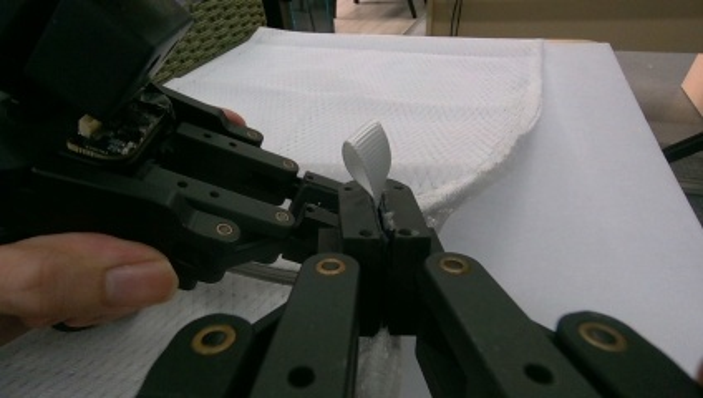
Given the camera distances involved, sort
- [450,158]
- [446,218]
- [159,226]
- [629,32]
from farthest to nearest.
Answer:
[629,32] > [450,158] > [446,218] > [159,226]

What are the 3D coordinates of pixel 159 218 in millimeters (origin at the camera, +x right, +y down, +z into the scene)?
(-57, 6, 108)

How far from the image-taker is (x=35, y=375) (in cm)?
15.7

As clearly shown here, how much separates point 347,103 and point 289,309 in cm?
29.5

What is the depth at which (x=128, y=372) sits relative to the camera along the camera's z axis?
0.153 m

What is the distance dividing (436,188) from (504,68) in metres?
0.211

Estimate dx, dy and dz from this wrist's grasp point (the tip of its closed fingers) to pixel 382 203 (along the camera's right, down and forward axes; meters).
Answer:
(0.000, -0.005, -0.012)

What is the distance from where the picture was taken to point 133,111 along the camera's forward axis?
0.124 m

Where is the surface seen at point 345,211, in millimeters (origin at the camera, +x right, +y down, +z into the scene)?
(-1, 3, 94)

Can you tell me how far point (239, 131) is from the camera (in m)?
0.152

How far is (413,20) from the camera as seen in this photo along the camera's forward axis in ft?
8.936

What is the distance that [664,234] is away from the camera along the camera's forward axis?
7.39 inches

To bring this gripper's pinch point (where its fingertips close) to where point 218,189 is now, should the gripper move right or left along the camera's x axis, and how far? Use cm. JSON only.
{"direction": "left", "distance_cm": 5.4}

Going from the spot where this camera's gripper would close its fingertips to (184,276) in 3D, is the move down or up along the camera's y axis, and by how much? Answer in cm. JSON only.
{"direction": "down", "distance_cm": 2.1}

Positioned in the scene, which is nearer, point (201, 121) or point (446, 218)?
point (201, 121)

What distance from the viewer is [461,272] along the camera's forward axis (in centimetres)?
7.0

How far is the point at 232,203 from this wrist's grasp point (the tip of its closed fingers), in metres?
0.050

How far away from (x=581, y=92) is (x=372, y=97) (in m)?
0.185

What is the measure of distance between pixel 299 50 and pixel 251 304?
0.381 m

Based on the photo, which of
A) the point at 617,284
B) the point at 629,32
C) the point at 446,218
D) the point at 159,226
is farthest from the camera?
the point at 629,32

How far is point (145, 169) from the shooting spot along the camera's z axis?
4.62 inches

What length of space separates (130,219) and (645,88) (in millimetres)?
2094

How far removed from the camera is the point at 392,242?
81 mm

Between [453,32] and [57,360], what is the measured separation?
1580 millimetres

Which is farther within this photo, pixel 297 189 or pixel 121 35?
pixel 297 189

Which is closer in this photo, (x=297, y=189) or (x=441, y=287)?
(x=441, y=287)

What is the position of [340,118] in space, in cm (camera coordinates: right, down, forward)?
(-0.9, -7.0, 31.5)
